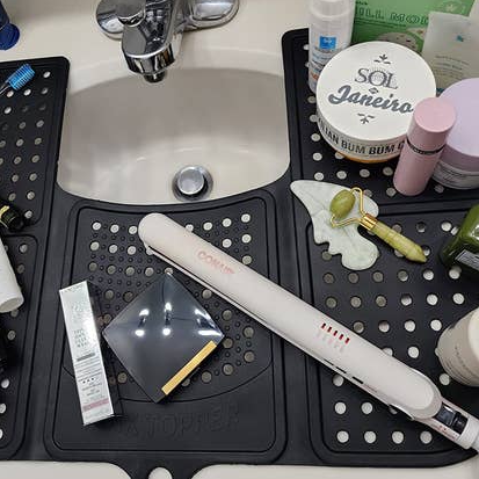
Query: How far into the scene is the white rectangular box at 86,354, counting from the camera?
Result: 62.6 cm
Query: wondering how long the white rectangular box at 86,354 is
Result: 11.3 cm
